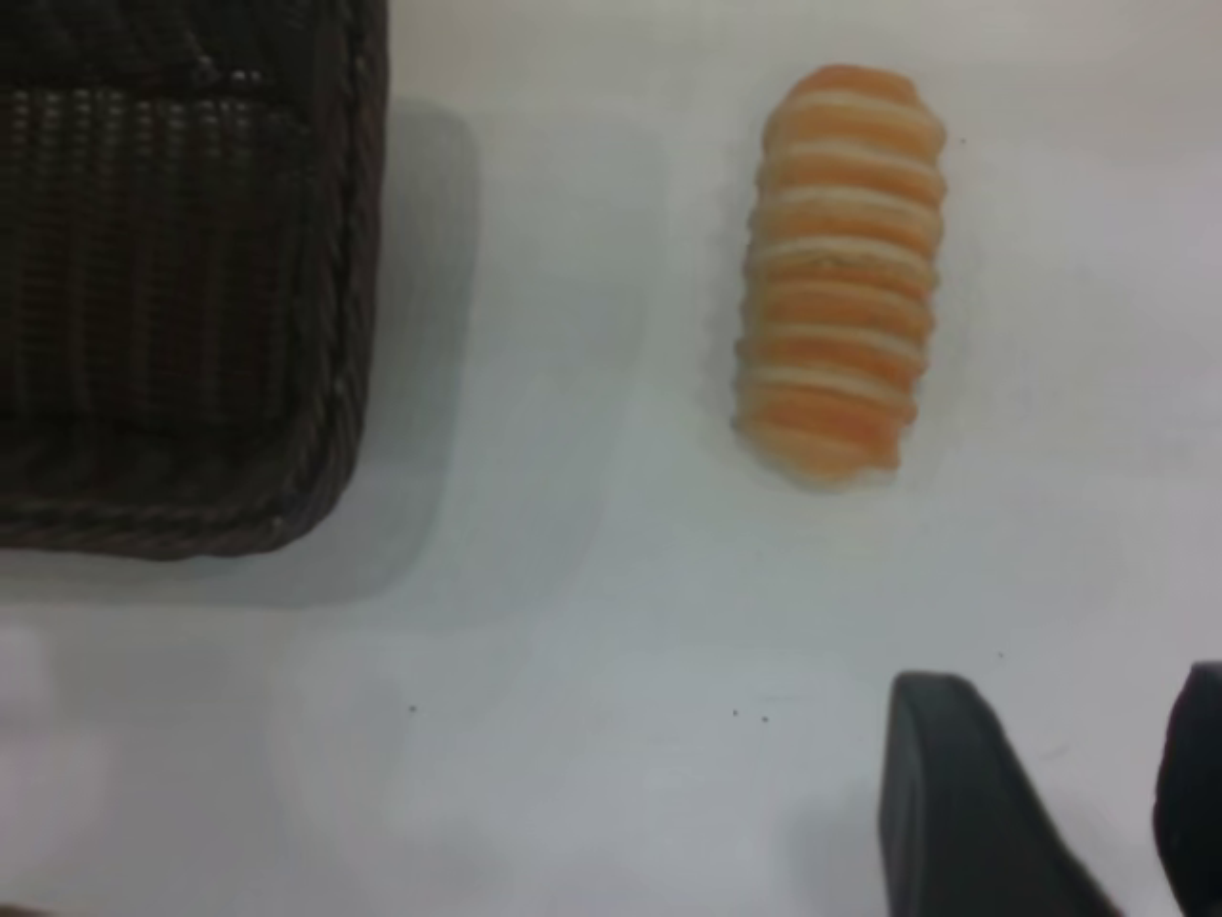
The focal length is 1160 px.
I'd like to know the width of the bread.
Answer: 6.2 cm
What is the distance between the bread located at (846, 224) and the basket located at (193, 142), measured point to point?
Answer: 23.9 cm
How long is the bread in actual size?
Answer: 14.5 cm
